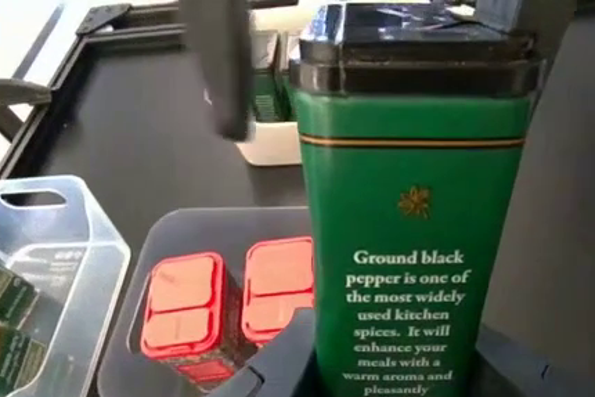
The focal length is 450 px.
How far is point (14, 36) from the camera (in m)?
2.388
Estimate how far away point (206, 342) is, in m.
0.255
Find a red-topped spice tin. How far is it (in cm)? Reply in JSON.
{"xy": [193, 339], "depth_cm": 25.5}
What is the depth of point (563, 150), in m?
0.401
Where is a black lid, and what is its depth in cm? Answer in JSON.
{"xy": [378, 47], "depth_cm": 5.5}
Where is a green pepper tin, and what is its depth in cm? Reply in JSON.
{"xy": [414, 82], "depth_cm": 5.7}
